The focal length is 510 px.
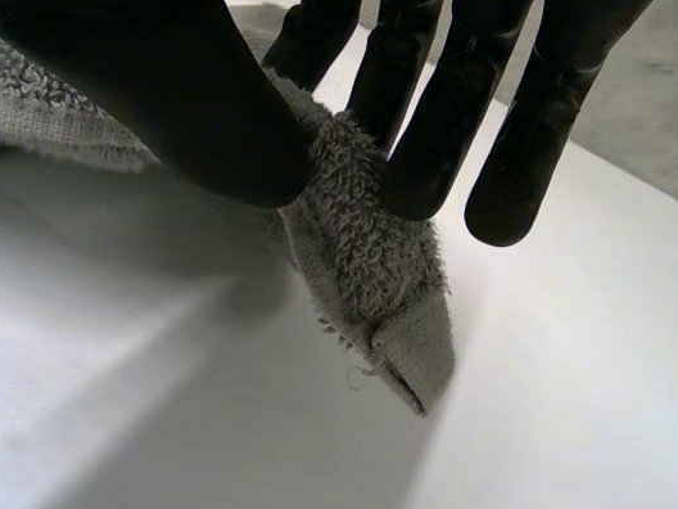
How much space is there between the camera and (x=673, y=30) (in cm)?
50.8

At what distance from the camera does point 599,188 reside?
52.7 cm

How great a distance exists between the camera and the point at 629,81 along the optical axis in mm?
544

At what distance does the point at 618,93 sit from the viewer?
553 mm

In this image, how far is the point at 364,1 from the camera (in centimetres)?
62.7

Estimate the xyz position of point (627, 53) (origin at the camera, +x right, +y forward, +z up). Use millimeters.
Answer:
(313, 534, 218)

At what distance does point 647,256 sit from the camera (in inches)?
18.17

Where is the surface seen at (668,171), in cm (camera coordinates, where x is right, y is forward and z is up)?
(37.3, 56.4, 9.4)

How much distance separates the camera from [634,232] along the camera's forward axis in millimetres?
486

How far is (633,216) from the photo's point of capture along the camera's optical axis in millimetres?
506

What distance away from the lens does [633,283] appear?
1.393 ft
